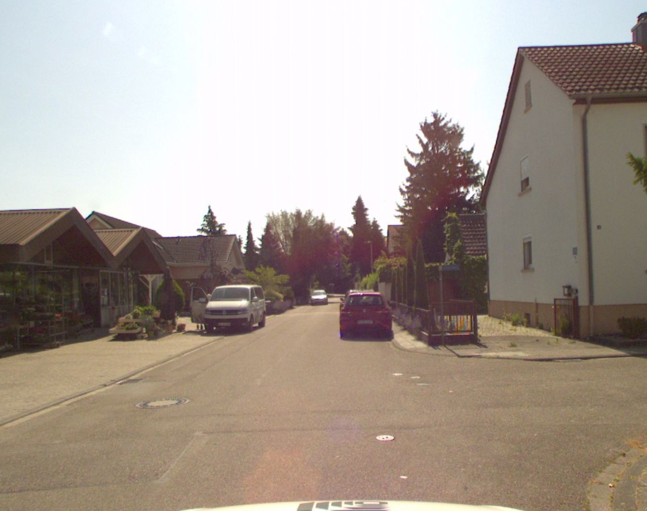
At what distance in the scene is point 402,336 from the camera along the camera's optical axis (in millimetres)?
17831

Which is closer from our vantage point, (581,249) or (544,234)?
(581,249)

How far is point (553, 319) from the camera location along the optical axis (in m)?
16.8

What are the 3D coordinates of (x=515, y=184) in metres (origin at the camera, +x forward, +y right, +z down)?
(20.31, 7.08, -2.52)

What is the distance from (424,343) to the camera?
1530 cm

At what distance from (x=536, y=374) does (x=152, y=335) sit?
616 inches

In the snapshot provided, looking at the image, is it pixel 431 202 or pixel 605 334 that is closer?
pixel 605 334

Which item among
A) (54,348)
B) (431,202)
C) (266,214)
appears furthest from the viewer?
(266,214)

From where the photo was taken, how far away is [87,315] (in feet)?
73.0

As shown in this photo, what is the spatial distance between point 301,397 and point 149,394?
9.10 feet

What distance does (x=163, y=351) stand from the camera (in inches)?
646

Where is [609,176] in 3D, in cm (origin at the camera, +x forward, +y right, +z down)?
(1493, 773, -208)

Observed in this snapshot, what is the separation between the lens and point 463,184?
54.9m

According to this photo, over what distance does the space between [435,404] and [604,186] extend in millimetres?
10499

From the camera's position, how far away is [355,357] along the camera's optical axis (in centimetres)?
1290

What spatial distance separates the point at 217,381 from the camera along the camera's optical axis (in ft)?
32.8

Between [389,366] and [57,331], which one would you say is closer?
[389,366]

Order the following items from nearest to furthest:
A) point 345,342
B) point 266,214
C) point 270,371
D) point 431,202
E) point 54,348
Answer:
point 270,371, point 345,342, point 54,348, point 431,202, point 266,214

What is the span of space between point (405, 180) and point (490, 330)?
4280 centimetres

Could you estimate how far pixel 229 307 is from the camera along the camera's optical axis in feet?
73.4

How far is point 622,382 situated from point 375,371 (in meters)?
4.13

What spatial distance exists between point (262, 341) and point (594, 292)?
32.9 feet

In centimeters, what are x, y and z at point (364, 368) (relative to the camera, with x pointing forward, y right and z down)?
(1094, 85, 223)
